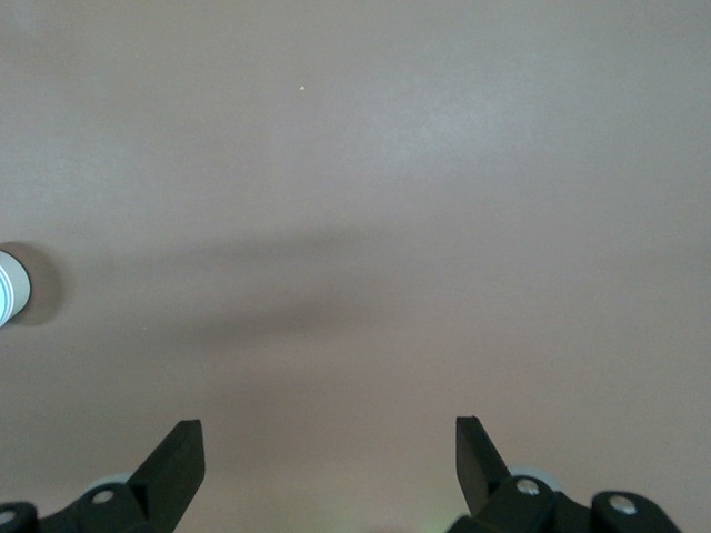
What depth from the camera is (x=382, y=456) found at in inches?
25.14

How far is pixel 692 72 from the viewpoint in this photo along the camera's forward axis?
517 mm

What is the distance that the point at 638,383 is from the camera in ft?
1.97

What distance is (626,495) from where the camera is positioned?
96 mm

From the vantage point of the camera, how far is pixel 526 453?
629 millimetres

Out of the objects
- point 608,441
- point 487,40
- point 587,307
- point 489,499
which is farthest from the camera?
point 608,441

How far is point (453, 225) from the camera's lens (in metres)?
0.57

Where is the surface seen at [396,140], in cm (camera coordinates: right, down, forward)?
(4.8, -16.2, 54.5)

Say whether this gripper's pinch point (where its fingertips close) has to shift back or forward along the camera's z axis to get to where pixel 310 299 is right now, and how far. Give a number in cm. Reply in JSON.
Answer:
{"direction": "forward", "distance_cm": 42.9}

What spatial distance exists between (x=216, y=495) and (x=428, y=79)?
677 millimetres

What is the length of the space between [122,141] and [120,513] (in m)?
0.57

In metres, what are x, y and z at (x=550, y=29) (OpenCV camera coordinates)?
(0.232, -0.289, 0.514)

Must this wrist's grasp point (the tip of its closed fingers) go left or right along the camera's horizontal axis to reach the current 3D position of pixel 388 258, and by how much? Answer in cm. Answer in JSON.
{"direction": "right", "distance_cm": 5.1}

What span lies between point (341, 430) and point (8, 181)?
575 mm

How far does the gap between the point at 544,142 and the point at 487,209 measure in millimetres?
108

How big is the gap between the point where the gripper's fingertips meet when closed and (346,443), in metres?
0.51

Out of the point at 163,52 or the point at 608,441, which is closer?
the point at 163,52

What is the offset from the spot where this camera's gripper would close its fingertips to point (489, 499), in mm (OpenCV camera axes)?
(43, -2, -58)

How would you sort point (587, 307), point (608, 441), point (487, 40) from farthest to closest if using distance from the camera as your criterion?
point (608, 441) > point (587, 307) > point (487, 40)

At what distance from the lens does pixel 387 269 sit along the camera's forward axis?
0.58 meters

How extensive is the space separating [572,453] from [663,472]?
0.450 ft

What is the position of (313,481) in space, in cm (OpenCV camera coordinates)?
(-6.8, 32.5, 65.2)

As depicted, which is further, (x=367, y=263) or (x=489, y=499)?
(x=367, y=263)

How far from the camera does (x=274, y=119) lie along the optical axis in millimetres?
547

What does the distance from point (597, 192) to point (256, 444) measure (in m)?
0.59

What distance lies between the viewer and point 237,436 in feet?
2.10

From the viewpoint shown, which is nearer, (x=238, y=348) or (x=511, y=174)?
(x=511, y=174)
